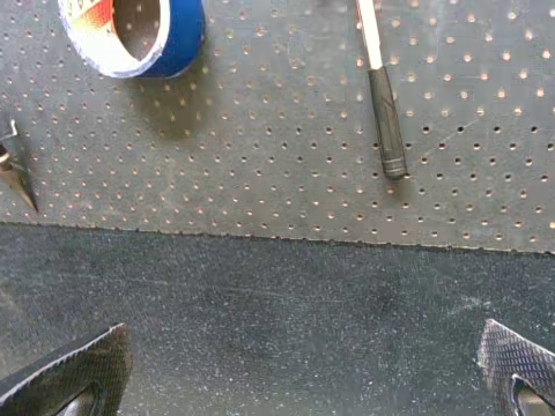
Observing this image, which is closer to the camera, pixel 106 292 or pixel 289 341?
pixel 289 341

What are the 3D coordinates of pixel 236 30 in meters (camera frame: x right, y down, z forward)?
(-0.032, -0.141, 0.304)

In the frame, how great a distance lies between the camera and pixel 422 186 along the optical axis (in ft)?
1.01

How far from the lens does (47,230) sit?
17.35 inches

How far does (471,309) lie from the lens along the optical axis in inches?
10.42

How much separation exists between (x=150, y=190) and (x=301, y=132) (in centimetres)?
16.9

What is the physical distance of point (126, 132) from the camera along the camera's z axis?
373 mm

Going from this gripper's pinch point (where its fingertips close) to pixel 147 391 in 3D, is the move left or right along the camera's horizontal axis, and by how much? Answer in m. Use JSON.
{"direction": "left", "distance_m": 0.093}

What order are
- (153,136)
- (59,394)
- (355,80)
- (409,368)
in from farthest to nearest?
(153,136) > (355,80) > (409,368) > (59,394)

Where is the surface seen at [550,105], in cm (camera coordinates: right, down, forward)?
(19.6, -7.3, 25.6)

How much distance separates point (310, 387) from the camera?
237mm

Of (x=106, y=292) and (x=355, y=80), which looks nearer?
(x=355, y=80)

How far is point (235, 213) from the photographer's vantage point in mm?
372

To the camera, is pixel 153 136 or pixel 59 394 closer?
pixel 59 394

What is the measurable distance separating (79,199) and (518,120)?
1.389ft

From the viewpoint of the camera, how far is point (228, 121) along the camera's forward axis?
33.7cm

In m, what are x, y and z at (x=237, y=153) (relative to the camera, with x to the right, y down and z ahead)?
(-0.035, -0.050, 0.346)

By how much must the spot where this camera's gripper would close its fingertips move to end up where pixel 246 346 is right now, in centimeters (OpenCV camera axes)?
(-2.9, 6.7, 17.2)

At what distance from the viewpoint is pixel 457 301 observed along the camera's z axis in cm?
27.3

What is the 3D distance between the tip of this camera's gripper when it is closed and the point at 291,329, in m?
0.19

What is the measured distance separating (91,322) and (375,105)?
282 millimetres

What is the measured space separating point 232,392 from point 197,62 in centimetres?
25.6

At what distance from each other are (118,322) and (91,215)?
16.3 centimetres

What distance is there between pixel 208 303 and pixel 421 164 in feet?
0.68

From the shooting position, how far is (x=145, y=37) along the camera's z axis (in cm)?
32.9

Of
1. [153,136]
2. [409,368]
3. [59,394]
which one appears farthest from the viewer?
[153,136]

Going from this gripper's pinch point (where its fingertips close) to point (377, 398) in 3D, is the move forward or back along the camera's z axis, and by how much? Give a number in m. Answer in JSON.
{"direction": "forward", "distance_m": 0.126}
